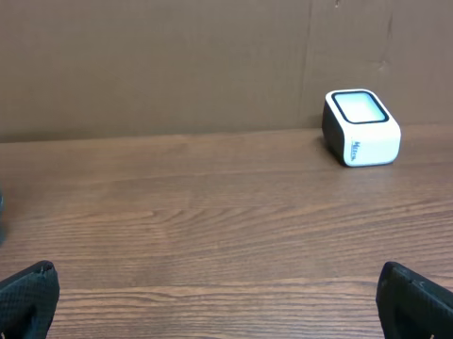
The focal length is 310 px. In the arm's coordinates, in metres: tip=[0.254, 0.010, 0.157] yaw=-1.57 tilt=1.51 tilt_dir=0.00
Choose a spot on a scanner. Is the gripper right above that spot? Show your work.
Scanner: pixel (362, 126)
Spot straight below the gripper: below the picture
Offset right in the picture ≈ 0.225 m
Offset up in the picture ≈ 0.369 m
Picture right, in the arm's axes = (cos(yaw), sin(yaw)) = (cos(-1.57), sin(-1.57)) = (0.001, -1.000)
Picture up, in the arm's axes = (-sin(yaw), cos(yaw)) = (1.000, 0.001)
Move = offset right × picture right + offset up × picture up = 0.225 × (0.001, -1.000) + 0.369 × (1.000, 0.001) = (0.369, -0.225) m
New position = tip + move = (0.254, 0.010) + (0.369, -0.225) = (0.623, -0.215) m
Distance to move = √(0.369² + (-0.225)²) = 0.432 m
Lined up (within 0.02 m)? 0.432 ≥ 0.02, so no
